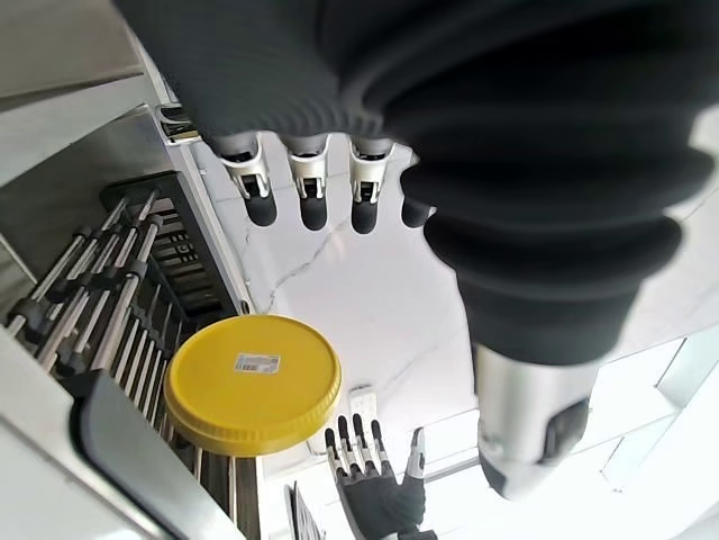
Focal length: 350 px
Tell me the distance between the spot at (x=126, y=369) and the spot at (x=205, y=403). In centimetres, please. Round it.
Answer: The spot at (x=205, y=403) lies at a distance from the spot at (x=126, y=369) of about 8 centimetres.
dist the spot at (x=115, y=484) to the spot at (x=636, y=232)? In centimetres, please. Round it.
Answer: Measured point to point, the spot at (x=115, y=484) and the spot at (x=636, y=232) are 20 centimetres apart.
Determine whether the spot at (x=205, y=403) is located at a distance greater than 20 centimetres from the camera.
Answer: Yep
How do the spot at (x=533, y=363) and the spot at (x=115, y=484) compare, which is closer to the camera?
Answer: Of the spot at (x=533, y=363) and the spot at (x=115, y=484), the shallower in depth is the spot at (x=533, y=363).
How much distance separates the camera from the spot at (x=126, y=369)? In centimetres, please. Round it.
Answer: Judging by eye, the spot at (x=126, y=369) is 33 centimetres from the camera.
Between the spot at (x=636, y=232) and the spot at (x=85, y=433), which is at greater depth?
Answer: Of the spot at (x=636, y=232) and the spot at (x=85, y=433), the camera is farther from the spot at (x=85, y=433).
